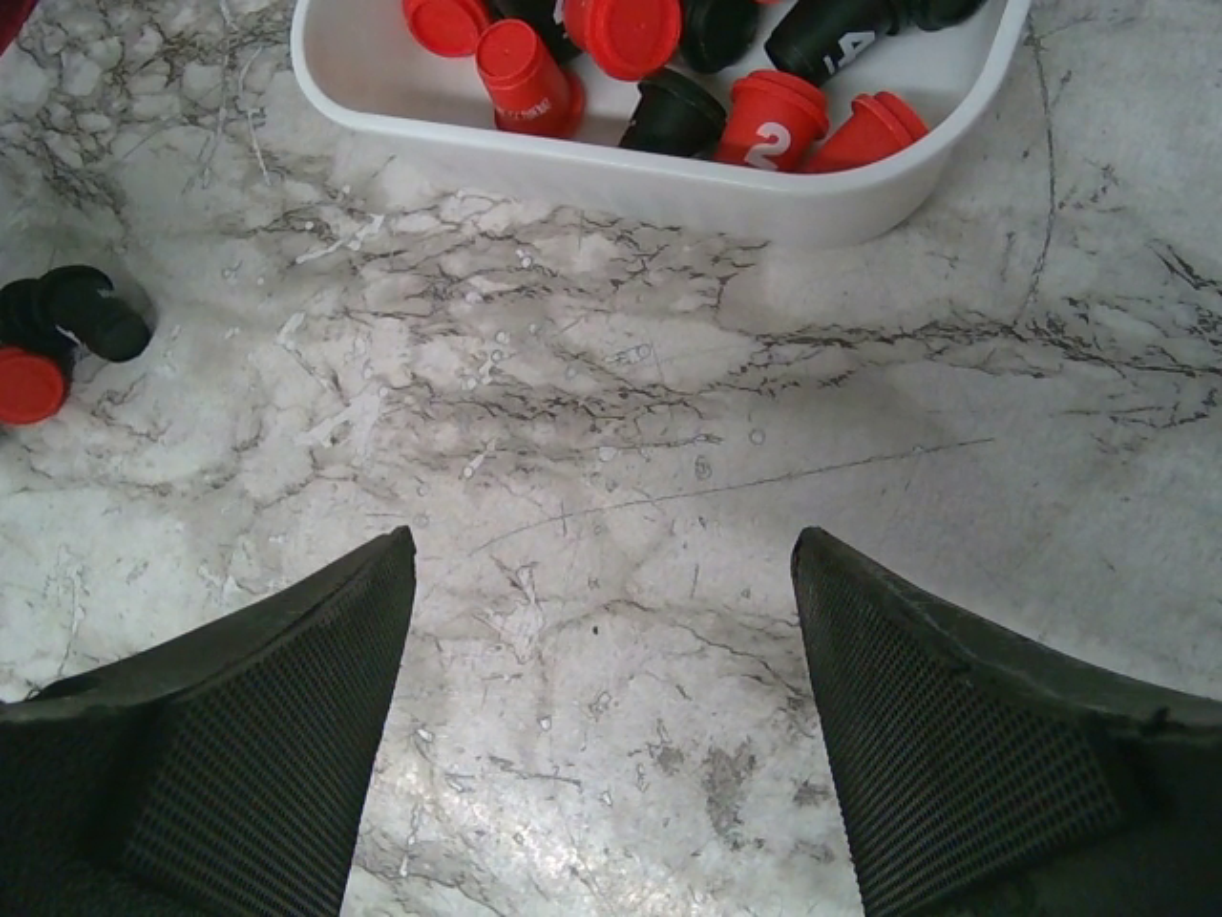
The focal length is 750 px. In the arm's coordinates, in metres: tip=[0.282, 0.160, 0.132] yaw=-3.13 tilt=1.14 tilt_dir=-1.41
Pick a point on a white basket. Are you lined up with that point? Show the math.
White basket: at (363, 71)
Where the gripper would land if lowered straight down: (702, 593)
Error right in the image ≈ -0.124 m
Error up in the image ≈ 0.207 m
Image right, in the arm's axes = (cos(yaw), sin(yaw)) = (cos(-3.13), sin(-3.13)) = (-1.000, -0.012)
Image up, in the arm's axes = (-sin(yaw), cos(yaw)) = (0.012, -1.000)
Move = error right · image right + error up · image up = -0.124 · (-1.000, -0.012) + 0.207 · (0.012, -1.000) = (0.126, -0.206) m
New position = tip + move = (0.282, 0.160) + (0.126, -0.206) = (0.408, -0.046) m
Length of the move = √(0.126² + (-0.206)²) = 0.241 m
Lined up (within 0.02 m)? 0.241 ≥ 0.02, so no
